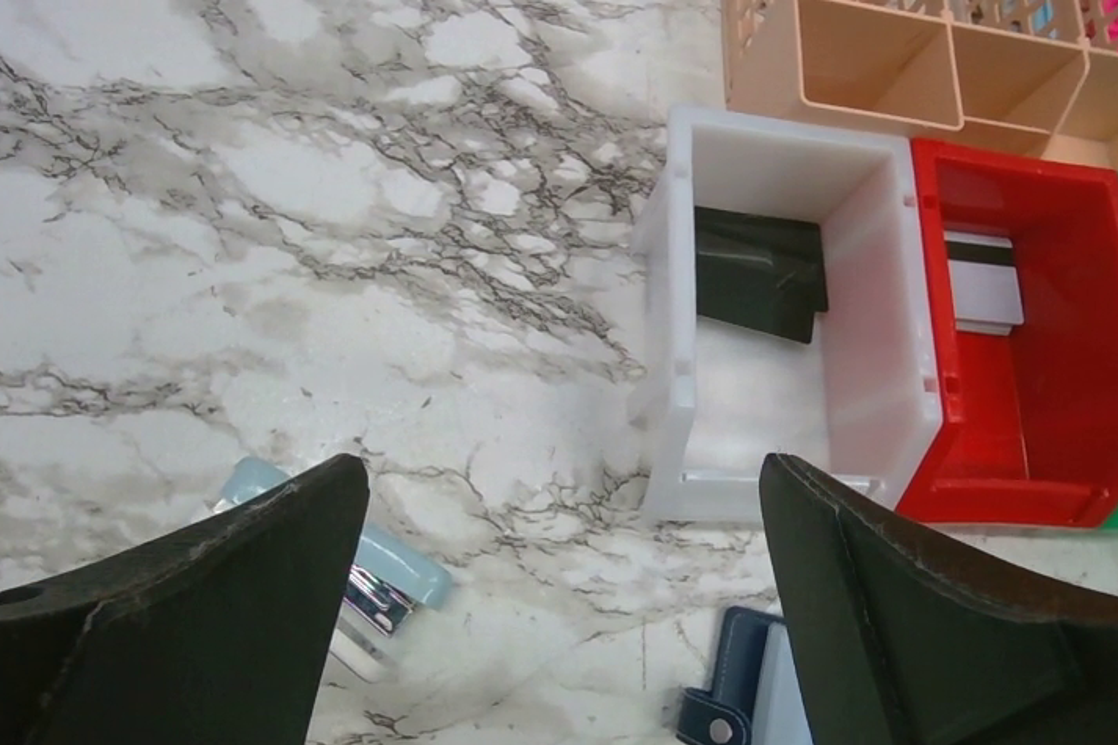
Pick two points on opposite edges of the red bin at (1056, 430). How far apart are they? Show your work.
Actual span ≈ 18.0 cm
Edges: (1033, 522), (1048, 162)
Span in the image = √((1048 - 1033)² + (522 - 162)²) = 360 px
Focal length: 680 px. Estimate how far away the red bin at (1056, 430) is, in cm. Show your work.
Distance = focal length · actual span / span in the image = 680 · 18.0 / 360 = 34.0 cm
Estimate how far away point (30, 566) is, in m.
0.279
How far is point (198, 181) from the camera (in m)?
0.333
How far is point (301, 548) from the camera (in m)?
0.113
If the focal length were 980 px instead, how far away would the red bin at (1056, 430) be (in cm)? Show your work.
Distance = focal length · actual span / span in the image = 980 · 18.0 / 360 = 49.0 cm
